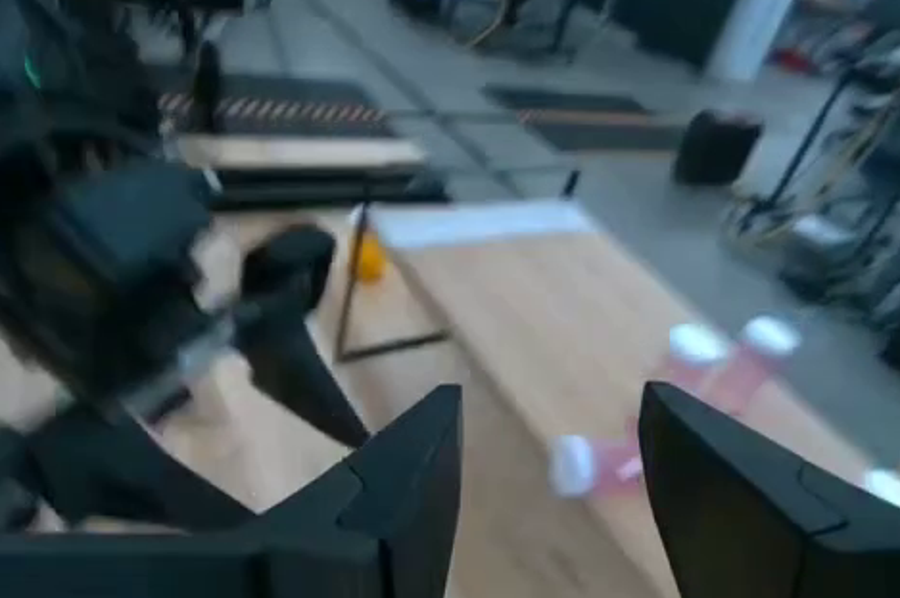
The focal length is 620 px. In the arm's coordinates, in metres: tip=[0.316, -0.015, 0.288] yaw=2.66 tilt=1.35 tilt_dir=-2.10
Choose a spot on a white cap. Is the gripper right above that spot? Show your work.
White cap: at (572, 460)
Where the gripper would land: below the image
Gap right in the image ≈ 0.055 m
Gap up in the image ≈ 0.123 m
Image right, in the arm's axes = (cos(yaw), sin(yaw)) = (cos(2.66), sin(2.66)) = (-0.886, 0.463)
Image up, in the arm's axes = (-sin(yaw), cos(yaw)) = (-0.463, -0.886)
Move = gap right × image right + gap up × image up = 0.055 × (-0.886, 0.463) + 0.123 × (-0.463, -0.886) = (-0.106, -0.084) m
Target = tip + move = (0.316, -0.015) + (-0.106, -0.084) = (0.210, -0.099) m
Length of the move = √((-0.106)² + (-0.084)²) = 0.135 m
Lined up (within 0.02 m)? 0.135 ≥ 0.02, so no
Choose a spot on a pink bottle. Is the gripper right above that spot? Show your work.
Pink bottle: at (768, 342)
Where the gripper would land: below the image
Gap right in the image ≈ 0.163 m
Gap up in the image ≈ 0.193 m
Image right, in the arm's axes = (cos(yaw), sin(yaw)) = (cos(2.66), sin(2.66)) = (-0.886, 0.463)
Image up, in the arm's axes = (-sin(yaw), cos(yaw)) = (-0.463, -0.886)
Move = gap right × image right + gap up × image up = 0.163 × (-0.886, 0.463) + 0.193 × (-0.463, -0.886) = (-0.234, -0.096) m
Target = tip + move = (0.316, -0.015) + (-0.234, -0.096) = (0.082, -0.111) m
Length of the move = √((-0.234)² + (-0.096)²) = 0.253 m
Lined up (within 0.02 m)? 0.253 ≥ 0.02, so no
